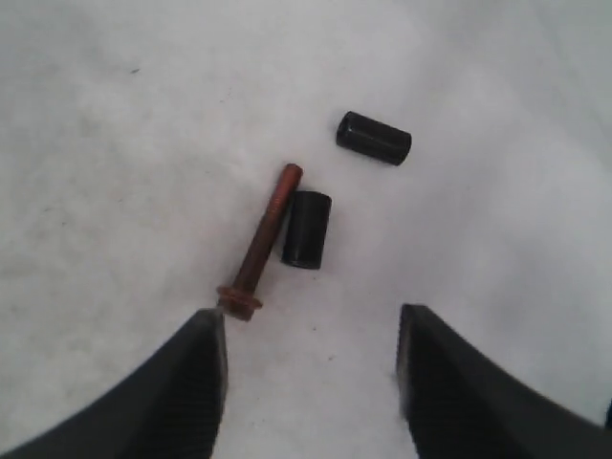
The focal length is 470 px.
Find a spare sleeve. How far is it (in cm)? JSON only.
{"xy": [373, 139], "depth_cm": 20.5}
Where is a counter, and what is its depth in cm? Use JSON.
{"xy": [115, 143], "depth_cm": 18.3}
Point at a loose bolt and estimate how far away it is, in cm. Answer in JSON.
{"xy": [263, 244], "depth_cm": 19.4}
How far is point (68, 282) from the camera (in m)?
0.173
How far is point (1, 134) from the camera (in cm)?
17.1
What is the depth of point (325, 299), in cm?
20.2
